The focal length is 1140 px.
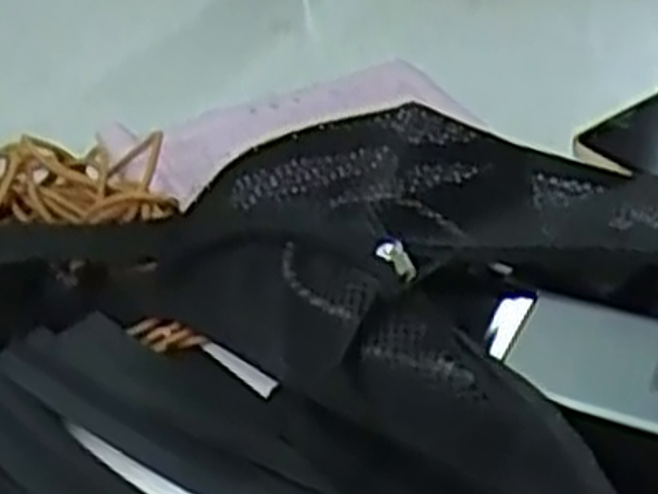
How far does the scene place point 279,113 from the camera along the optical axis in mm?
650

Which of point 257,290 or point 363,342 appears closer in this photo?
point 363,342

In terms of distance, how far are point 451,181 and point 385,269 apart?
0.100 metres

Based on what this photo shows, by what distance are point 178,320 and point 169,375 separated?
3.0 centimetres

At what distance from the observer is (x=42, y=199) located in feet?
1.860

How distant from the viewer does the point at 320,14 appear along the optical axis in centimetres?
82.8

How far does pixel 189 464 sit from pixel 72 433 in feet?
0.168

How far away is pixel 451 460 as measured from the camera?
418mm

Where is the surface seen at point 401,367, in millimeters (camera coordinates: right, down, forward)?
(26, 43, 408)

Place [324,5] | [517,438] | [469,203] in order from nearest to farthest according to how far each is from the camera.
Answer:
[517,438] < [469,203] < [324,5]

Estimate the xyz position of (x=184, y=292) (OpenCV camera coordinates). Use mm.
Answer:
(-61, 20, 489)

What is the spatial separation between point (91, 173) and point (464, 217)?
19.2 centimetres

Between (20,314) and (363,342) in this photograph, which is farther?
(20,314)

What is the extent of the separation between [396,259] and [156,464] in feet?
0.402

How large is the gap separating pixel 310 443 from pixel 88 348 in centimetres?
10.8

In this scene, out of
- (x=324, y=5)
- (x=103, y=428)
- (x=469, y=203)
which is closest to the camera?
(x=103, y=428)

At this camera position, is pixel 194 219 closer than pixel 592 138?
Yes

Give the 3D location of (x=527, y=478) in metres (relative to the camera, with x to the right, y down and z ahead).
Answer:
(0.069, 0.080, 0.388)

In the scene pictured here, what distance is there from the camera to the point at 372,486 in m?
0.422

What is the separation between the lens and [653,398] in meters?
0.379

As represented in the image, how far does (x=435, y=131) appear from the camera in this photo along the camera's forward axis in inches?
20.19

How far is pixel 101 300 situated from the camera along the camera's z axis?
523 millimetres

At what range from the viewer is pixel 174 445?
1.468ft
